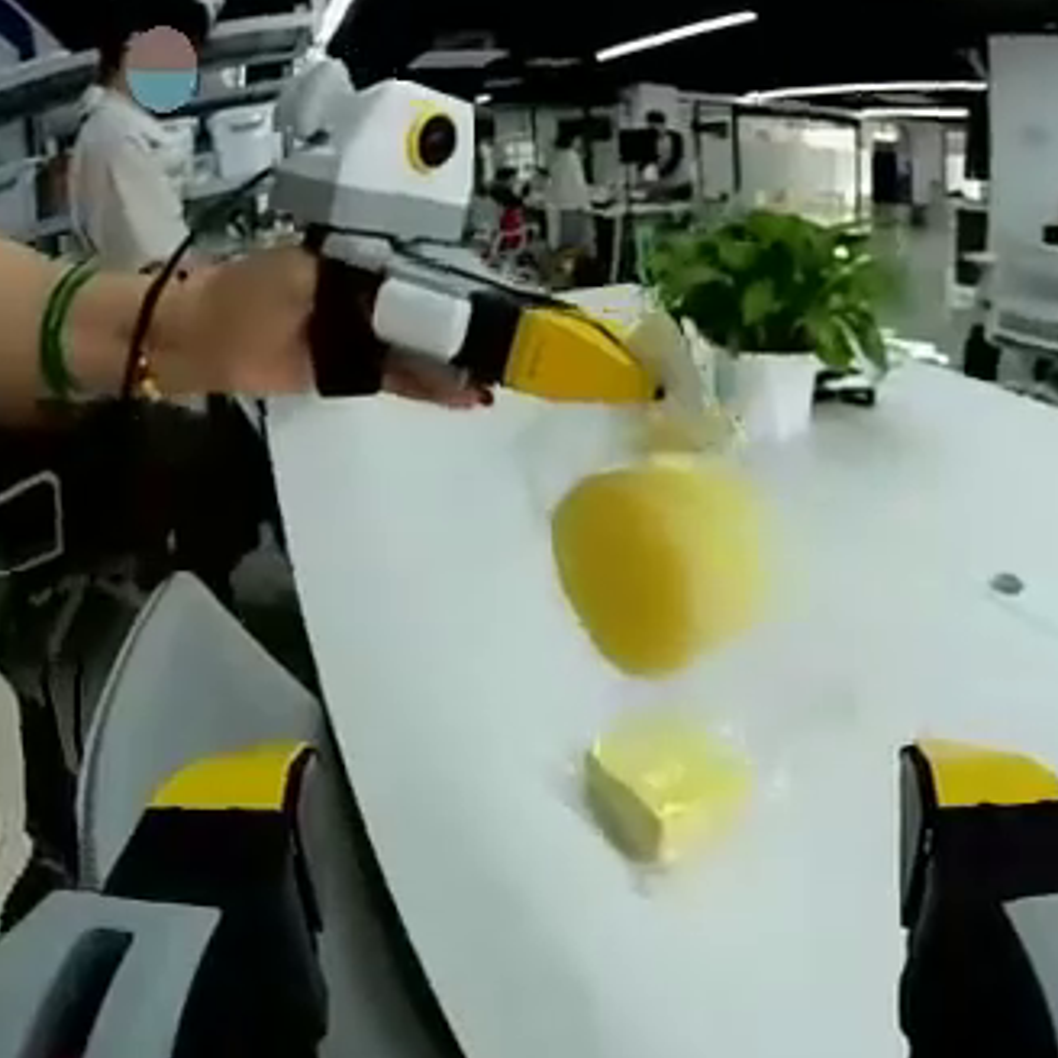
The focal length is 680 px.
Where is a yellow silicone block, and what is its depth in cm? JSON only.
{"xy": [659, 559], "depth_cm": 21.5}
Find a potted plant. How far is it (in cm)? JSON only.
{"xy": [782, 291], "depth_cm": 83.7}
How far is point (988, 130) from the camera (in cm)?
451.1
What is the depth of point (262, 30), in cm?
178.6
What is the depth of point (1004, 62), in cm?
416.5
